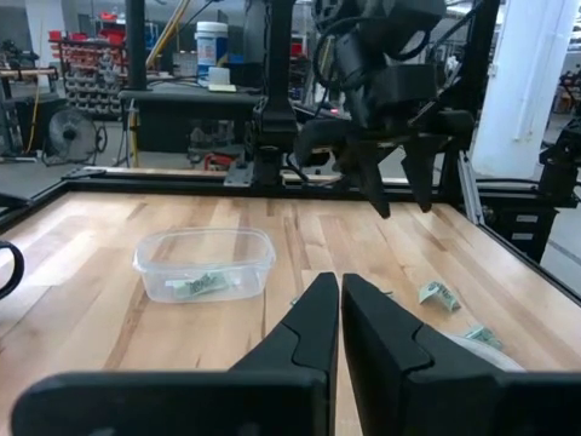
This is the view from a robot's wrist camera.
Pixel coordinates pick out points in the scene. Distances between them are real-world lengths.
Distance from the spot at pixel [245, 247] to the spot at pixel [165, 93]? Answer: about 66.5 cm
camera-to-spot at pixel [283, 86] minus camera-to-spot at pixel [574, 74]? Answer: about -290.4 cm
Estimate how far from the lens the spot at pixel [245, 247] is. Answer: about 49.4 cm
